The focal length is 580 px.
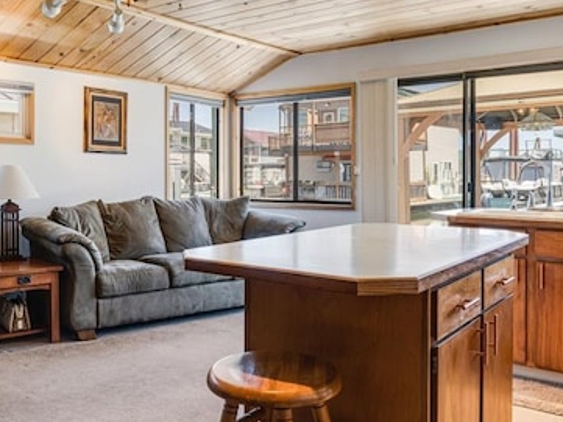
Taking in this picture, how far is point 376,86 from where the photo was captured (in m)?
5.77

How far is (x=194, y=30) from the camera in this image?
5.01 meters

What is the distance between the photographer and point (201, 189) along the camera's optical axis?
6.69m

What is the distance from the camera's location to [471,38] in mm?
5249

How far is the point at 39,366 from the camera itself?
11.6 feet

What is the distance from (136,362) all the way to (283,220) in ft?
7.71

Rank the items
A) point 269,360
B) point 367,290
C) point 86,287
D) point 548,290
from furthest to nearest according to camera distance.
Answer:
point 86,287 → point 548,290 → point 269,360 → point 367,290

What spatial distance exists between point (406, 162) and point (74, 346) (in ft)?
11.6

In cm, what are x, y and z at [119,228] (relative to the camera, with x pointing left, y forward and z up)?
(143, 498, -15)

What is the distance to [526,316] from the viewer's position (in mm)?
3469

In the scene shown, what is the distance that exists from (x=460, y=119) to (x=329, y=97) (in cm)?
140

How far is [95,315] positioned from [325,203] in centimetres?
291

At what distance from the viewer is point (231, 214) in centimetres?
590

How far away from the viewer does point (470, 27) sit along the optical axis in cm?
521

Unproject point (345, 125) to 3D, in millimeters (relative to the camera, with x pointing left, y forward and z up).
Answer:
(-662, 6128, 907)

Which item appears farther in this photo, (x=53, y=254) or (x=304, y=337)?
(x=53, y=254)

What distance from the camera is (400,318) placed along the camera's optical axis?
1.76 metres

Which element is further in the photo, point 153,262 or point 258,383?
point 153,262

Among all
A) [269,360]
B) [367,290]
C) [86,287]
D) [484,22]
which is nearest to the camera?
[367,290]

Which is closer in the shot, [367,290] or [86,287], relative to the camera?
[367,290]

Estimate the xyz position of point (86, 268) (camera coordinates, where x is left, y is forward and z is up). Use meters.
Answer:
(1.41, 4.11, -0.42)

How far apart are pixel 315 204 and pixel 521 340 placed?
3092 millimetres

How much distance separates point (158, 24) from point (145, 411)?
328 centimetres
